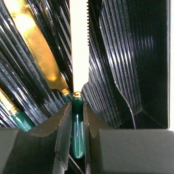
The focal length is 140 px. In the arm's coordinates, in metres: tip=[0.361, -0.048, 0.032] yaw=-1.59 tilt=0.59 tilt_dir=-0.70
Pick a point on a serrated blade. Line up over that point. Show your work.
Serrated blade: at (79, 43)
Where the gripper would land: (77, 104)
Gap right in the image ≈ 0.000 m
Gap up in the image ≈ 0.062 m
Image right, in the arm's axes = (cos(yaw), sin(yaw)) = (cos(-1.59), sin(-1.59)) = (-0.019, -1.000)
Image up, in the arm's axes = (-sin(yaw), cos(yaw)) = (1.000, -0.019)
Move = gap right × image right + gap up × image up = 0.000 × (-0.019, -1.000) + 0.062 × (1.000, -0.019) = (0.062, -0.001) m
Target = tip + move = (0.361, -0.048) + (0.062, -0.001) = (0.423, -0.049) m
Distance to move = √(0.062² + (-0.001)²) = 0.062 m
Lined up to begin with (within 0.02 m)? 0.062 ≥ 0.02, so no
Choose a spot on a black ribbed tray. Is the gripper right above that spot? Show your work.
Black ribbed tray: at (127, 54)
Where the gripper would land: (77, 104)
Gap right in the image ≈ 0.068 m
Gap up in the image ≈ 0.043 m
Image right, in the arm's axes = (cos(yaw), sin(yaw)) = (cos(-1.59), sin(-1.59)) = (-0.019, -1.000)
Image up, in the arm's axes = (-sin(yaw), cos(yaw)) = (1.000, -0.019)
Move = gap right × image right + gap up × image up = 0.068 × (-0.019, -1.000) + 0.043 × (1.000, -0.019) = (0.042, -0.069) m
Target = tip + move = (0.361, -0.048) + (0.042, -0.069) = (0.403, -0.117) m
Distance to move = √(0.042² + (-0.069)²) = 0.081 m
Lined up (within 0.02 m)? 0.081 ≥ 0.02, so no
